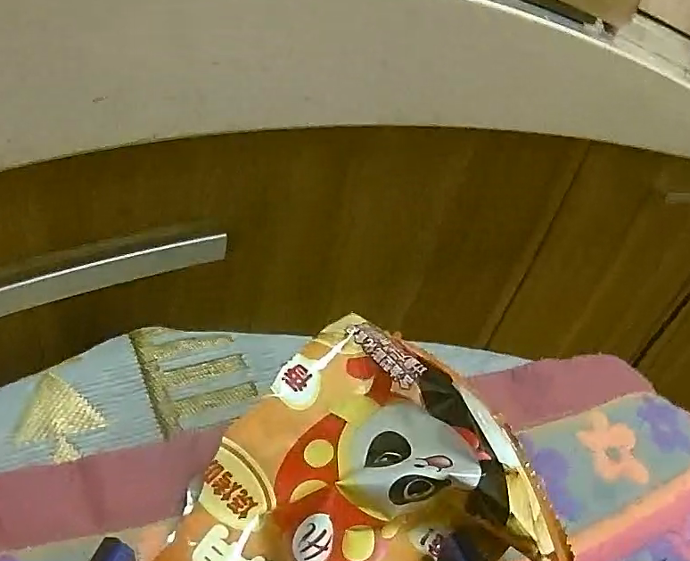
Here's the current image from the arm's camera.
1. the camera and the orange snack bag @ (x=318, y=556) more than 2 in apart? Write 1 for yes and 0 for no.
1
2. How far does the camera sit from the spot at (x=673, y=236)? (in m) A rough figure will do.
approximately 0.49 m
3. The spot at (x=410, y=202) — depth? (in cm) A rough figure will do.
approximately 24 cm
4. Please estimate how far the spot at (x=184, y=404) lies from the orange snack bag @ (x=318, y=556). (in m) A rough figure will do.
approximately 0.07 m
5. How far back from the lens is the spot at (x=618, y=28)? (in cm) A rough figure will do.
approximately 60 cm
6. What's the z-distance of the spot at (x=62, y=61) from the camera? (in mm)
approximately 112 mm
